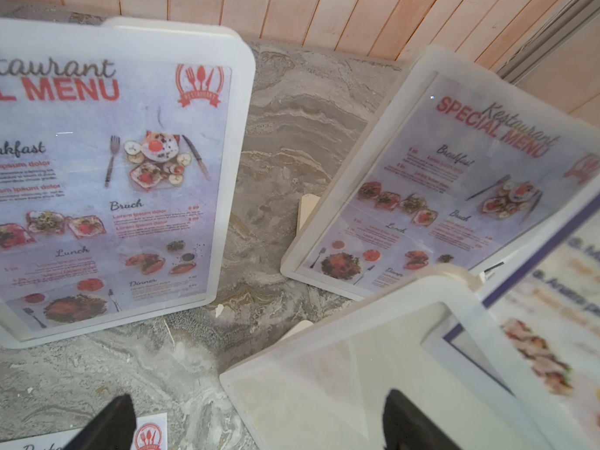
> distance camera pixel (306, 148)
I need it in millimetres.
400 millimeters
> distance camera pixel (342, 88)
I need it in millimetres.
478 millimeters
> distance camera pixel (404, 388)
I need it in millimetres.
137 millimeters
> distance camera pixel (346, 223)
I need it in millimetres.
260 millimeters
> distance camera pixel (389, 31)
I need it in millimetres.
543 millimeters
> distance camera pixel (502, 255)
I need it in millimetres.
280 millimeters
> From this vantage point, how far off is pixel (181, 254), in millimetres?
196 millimeters
